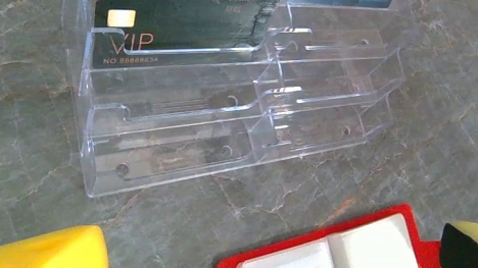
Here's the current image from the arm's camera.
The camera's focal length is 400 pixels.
If this photo were printed on thin paper and viewed from the front, which side would the black card near [166, 3] be on, right or left?
A: right
B: left
B

If the black card near [166, 3] were dragged vertically to the bottom of the photo, would the bottom-left quarter contain it?
A: no
B: yes
B

